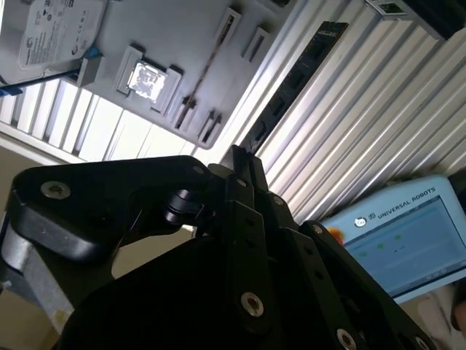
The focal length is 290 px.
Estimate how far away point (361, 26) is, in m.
0.316
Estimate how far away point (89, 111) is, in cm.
36.2
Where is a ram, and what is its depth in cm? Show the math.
Location: (291, 87)
Opposite edges: (246, 147), (336, 23)
Size in the image = sqrt((336 - 246)**2 + (147 - 23)**2) = 153 px
Physical size ~ 7.8 cm
Distance from the camera = focal length * physical size / size in the image = 290 * 7.8 / 153 = 14.8 cm
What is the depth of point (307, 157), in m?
0.393
